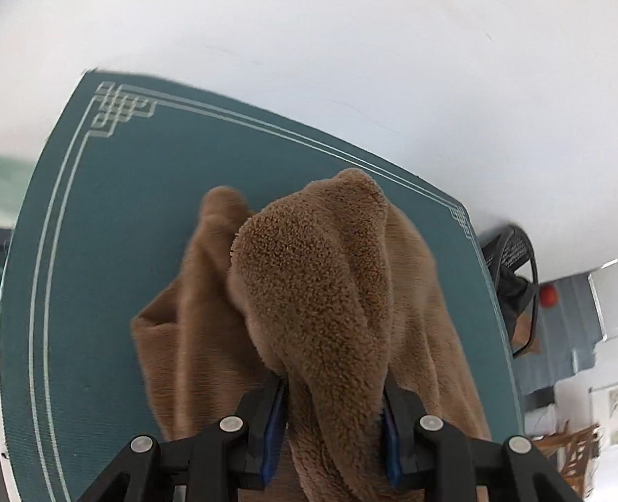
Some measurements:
When the teal tabletop located at (103, 247) and the surface at (81, 353) are compared by distance to the camera, the closer is the surface at (81, 353).
Looking at the brown fleece garment located at (330, 296) and the surface at (304, 153), what sits nearer the lens is the brown fleece garment located at (330, 296).
Measured from the camera, the surface at (297, 316) is 9.1 centimetres away.
The depth of the surface at (389, 153) is 50.3 centimetres.
The z-distance from the camera to the surface at (549, 431) is 183.3 centimetres.
From the lens, the surface at (288, 119) is about 40.4 centimetres away.
The brown fleece garment located at (330, 296) lies at a distance from the surface at (81, 353) of about 17.9 centimetres.
